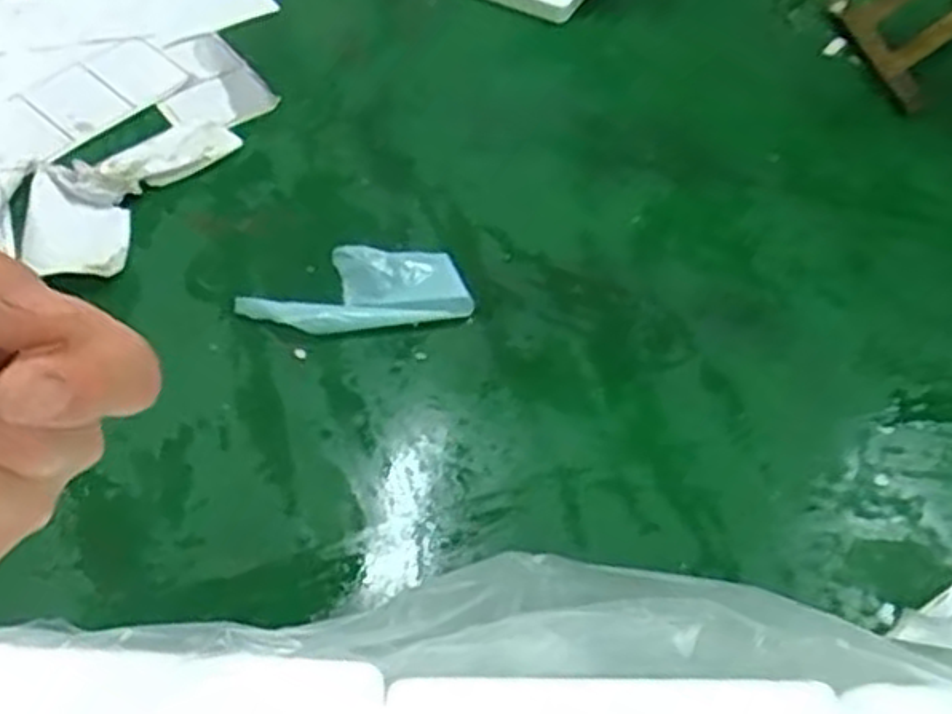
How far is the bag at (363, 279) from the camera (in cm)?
118.7
